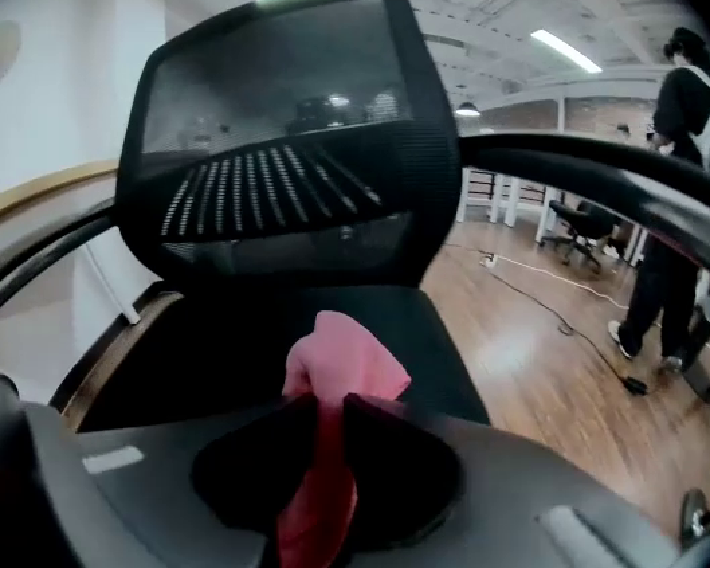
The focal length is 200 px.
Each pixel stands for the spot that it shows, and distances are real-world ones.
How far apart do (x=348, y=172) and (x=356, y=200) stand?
0.033m

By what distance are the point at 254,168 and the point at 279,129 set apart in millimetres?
57

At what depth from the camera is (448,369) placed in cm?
20.1

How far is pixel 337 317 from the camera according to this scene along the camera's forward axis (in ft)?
0.442

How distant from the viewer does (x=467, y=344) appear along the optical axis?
2.555 feet

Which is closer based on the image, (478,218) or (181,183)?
(181,183)

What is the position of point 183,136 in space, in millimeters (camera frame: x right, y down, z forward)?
(-232, -212, 192)

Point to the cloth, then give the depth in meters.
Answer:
(340,367), 0.112 meters

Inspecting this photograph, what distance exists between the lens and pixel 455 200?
0.207 meters

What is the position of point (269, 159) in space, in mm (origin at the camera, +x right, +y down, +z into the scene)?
(-101, -154, 215)

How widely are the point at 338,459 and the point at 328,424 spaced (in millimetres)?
23

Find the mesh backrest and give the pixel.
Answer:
(285, 157)

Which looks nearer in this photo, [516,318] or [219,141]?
[219,141]

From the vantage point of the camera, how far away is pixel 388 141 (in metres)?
0.194

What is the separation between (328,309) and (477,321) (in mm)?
876

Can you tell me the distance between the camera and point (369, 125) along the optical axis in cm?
19.2

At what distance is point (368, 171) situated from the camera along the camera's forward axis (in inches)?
8.24

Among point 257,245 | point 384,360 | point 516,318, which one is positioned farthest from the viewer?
point 516,318

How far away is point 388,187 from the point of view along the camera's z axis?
21.4 cm

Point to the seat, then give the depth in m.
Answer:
(426, 312), 0.275 m
